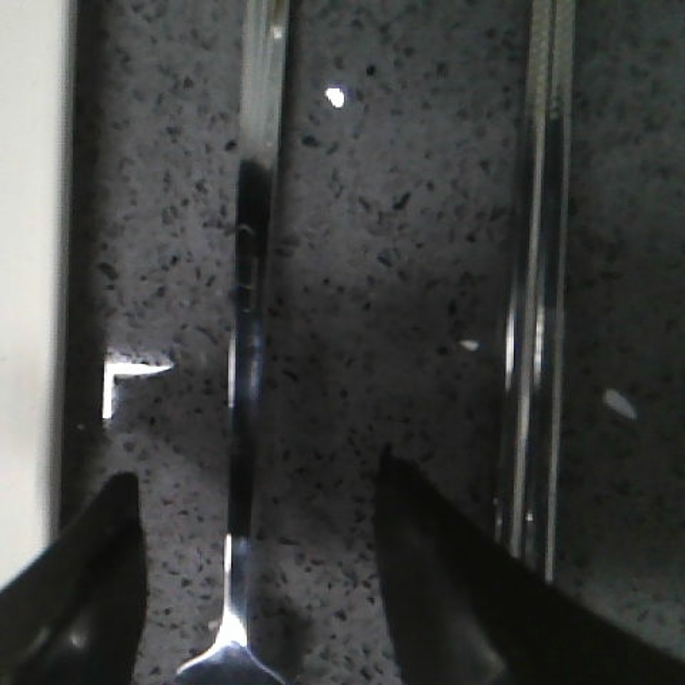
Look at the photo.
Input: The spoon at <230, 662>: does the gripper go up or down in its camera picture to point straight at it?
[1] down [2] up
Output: [1]
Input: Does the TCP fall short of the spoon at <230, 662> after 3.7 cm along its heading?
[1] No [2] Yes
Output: [1]
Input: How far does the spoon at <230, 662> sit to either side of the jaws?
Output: Left 0.7 cm
